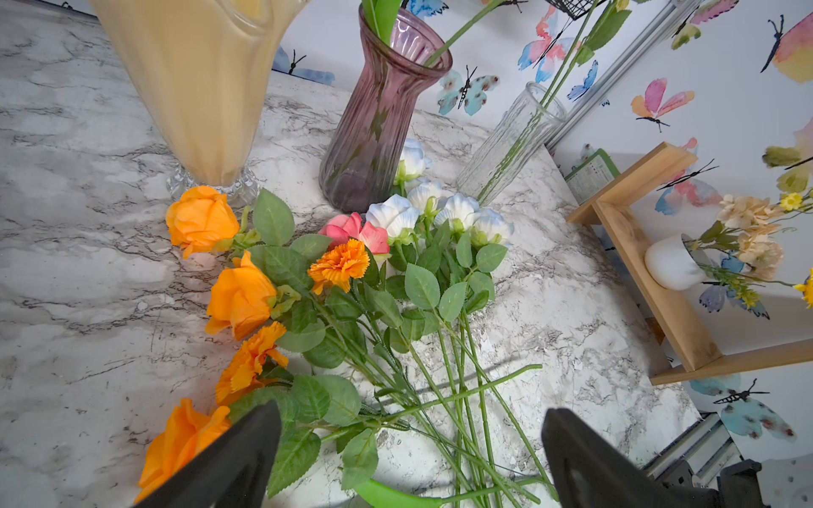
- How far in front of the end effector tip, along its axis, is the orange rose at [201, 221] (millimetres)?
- 203 mm.
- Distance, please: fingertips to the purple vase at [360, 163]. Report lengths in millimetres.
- 306 mm.
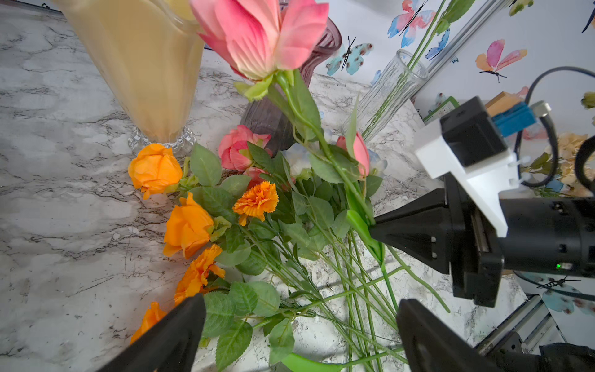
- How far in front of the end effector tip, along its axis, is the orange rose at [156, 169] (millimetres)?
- 181 mm.
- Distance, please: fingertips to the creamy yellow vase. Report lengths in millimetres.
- 216 mm.
